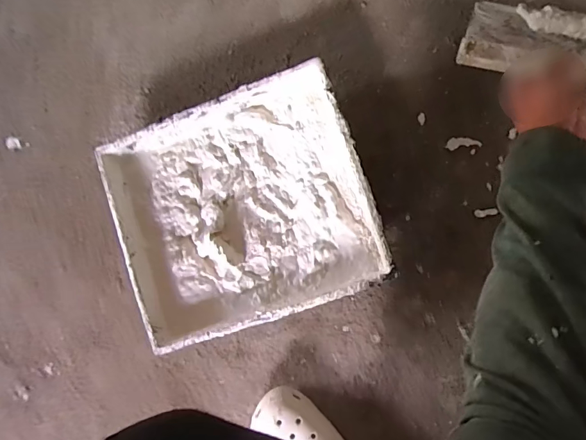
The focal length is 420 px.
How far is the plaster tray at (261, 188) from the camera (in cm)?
56.3
